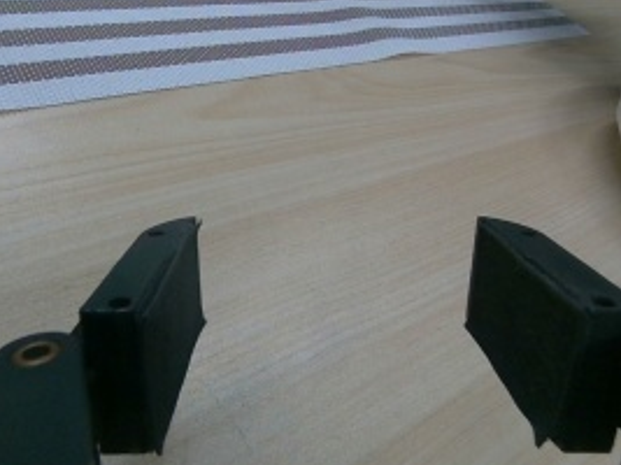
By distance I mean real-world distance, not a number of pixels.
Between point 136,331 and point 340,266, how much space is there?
109 millimetres

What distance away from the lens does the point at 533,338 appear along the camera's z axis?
3.18 inches

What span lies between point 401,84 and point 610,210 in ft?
0.389

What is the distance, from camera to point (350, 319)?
6.25 inches

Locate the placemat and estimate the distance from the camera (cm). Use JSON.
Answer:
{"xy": [189, 10], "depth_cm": 24.3}

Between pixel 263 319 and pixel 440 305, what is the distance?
6.3 cm

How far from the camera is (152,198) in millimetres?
164

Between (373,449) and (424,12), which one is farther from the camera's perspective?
(424,12)

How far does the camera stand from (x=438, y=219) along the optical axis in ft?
0.662

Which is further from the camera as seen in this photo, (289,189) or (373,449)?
(289,189)

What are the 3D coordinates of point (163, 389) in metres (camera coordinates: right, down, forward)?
(-0.023, 0.025, 0.079)

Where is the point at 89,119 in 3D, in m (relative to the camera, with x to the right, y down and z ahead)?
(-0.079, -0.040, 0.178)

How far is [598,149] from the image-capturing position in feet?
0.921

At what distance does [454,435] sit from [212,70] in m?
0.170

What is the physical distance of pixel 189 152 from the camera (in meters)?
0.183

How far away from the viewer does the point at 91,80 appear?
0.628 feet

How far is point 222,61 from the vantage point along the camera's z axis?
22.5 centimetres

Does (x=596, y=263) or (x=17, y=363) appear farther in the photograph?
(x=596, y=263)
